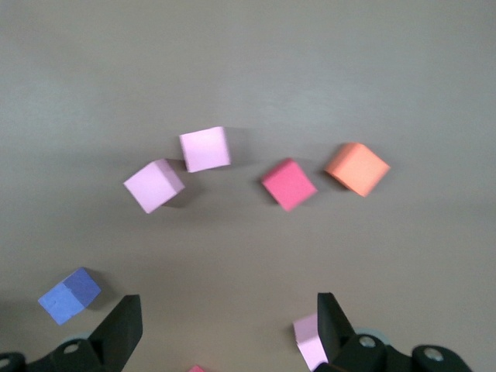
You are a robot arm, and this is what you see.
Which horizontal way, in image terms, does the pink foam cube at (308, 342) need to be moved to align with the gripper?
A. right
B. left
B

Is the pink block at (156, 184) positioned on the right or on the left of the pink foam cube at (308, 342), as seen in the image?
A. left
B. right
A

Which vertical direction in the image is the pink foam cube at (308, 342) from the pink block at (156, 184)? Select up or down.
A. up
B. down
B

